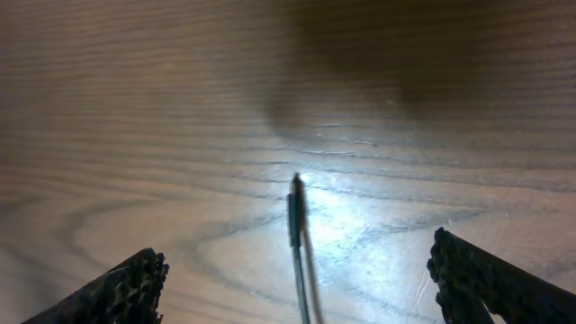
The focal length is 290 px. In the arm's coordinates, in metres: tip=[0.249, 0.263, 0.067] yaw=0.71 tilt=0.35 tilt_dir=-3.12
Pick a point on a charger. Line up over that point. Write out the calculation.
Charger: at (296, 206)
Where the gripper would land: (321, 196)
Gap right in the picture ≈ -0.014 m
Gap up in the picture ≈ -0.007 m
Picture right, in the arm's axes = (cos(yaw), sin(yaw)) = (cos(0.71), sin(0.71)) = (0.758, 0.652)
Picture up, in the arm's axes = (-sin(yaw), cos(yaw)) = (-0.652, 0.758)
Move = gap right * picture right + gap up * picture up = -0.014 * (0.758, 0.652) + (-0.007) * (-0.652, 0.758) = (-0.006, -0.014) m
Goal = tip + move = (0.249, 0.263) + (-0.006, -0.014) = (0.243, 0.249) m
Distance to move = sqrt((-0.006)^2 + (-0.014)^2) = 0.015 m
Lined up before the move (within 0.02 m)? 0.015 < 0.02, so yes
